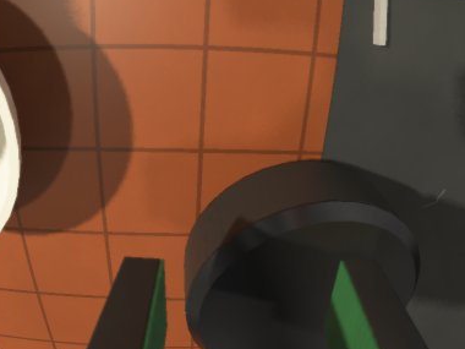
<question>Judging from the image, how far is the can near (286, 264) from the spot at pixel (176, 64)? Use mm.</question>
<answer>69 mm.</answer>
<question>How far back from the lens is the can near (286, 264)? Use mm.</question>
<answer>115 mm.</answer>
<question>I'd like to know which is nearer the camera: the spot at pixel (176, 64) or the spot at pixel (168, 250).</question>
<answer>The spot at pixel (176, 64).</answer>
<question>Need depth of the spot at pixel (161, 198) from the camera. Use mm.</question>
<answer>140 mm.</answer>
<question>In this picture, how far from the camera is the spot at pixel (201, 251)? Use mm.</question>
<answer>123 mm.</answer>
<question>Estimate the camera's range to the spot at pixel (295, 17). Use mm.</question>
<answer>116 mm.</answer>
